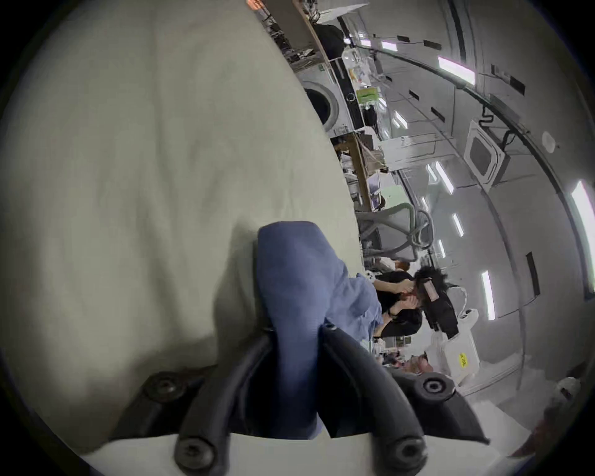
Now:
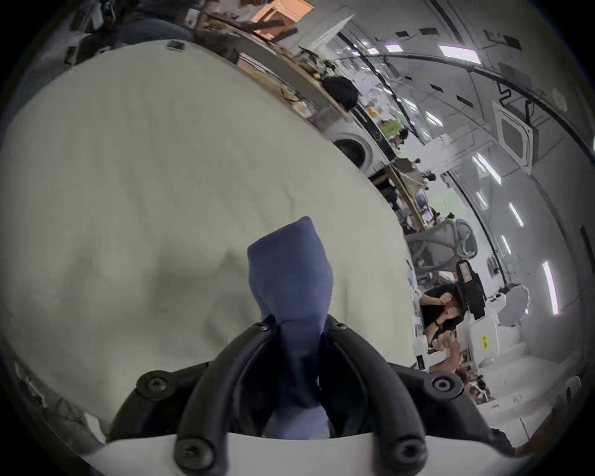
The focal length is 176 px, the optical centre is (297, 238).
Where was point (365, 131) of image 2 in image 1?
[339, 87]
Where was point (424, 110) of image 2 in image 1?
[393, 111]
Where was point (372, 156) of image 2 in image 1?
[337, 118]
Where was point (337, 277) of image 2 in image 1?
[278, 205]
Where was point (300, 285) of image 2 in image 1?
moved
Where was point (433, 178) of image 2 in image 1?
[385, 170]
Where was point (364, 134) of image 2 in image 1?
[336, 90]
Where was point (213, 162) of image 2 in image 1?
out of view
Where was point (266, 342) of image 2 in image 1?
on the gripper
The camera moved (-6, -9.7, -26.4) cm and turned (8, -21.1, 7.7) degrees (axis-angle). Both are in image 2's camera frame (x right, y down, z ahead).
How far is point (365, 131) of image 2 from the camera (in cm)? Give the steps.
In image 1: (339, 87)
Lens distortion: too large to triangulate
Estimated depth: about 109.4 cm
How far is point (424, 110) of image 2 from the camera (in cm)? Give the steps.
In image 1: (393, 111)
Lens distortion: too large to triangulate
Estimated depth: about 497.4 cm
